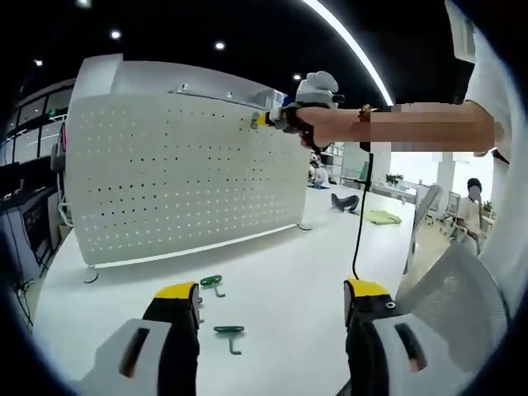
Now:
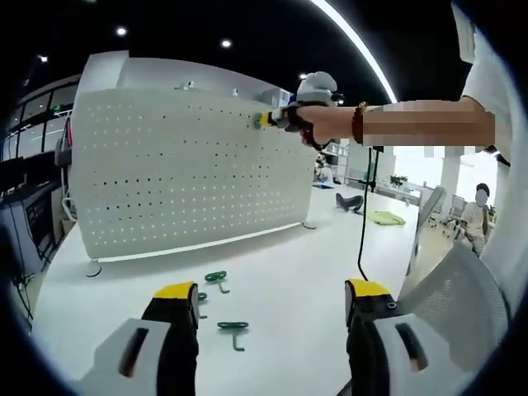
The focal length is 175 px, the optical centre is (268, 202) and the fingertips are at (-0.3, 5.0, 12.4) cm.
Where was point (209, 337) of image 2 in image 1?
[207, 340]
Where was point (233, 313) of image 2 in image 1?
[229, 317]
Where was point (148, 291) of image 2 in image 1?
[146, 296]
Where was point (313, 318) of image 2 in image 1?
[310, 320]
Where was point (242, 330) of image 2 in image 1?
[239, 334]
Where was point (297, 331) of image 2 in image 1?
[294, 334]
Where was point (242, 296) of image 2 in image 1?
[238, 300]
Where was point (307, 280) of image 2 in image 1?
[303, 283]
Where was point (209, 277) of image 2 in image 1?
[204, 282]
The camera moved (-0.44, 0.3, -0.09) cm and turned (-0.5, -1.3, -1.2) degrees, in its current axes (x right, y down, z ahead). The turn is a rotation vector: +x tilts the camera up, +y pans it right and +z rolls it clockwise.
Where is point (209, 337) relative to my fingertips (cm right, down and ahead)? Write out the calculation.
In image 1: (207, 340)
Lens distortion: too large to triangulate
Depth: about 17.9 cm
Right of the camera: about -8.2 cm
Down from the camera: about 18.9 cm
From the fingertips = (right, down, depth) - fingertips = (-8.2, 18.9, 17.9) - (-0.3, 5.0, 12.4) = (-7.9, 13.9, 5.5) cm
Would the fingertips close on that exact spot? no
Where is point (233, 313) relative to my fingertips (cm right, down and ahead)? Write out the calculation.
In image 1: (229, 317)
Lens distortion: too large to triangulate
Depth: about 23.4 cm
Right of the camera: about -5.6 cm
Down from the camera: about 17.8 cm
From the fingertips = (right, down, depth) - fingertips = (-5.6, 17.8, 23.4) - (-0.3, 5.0, 12.4) = (-5.3, 12.8, 11.0) cm
Would the fingertips close on that exact spot? no
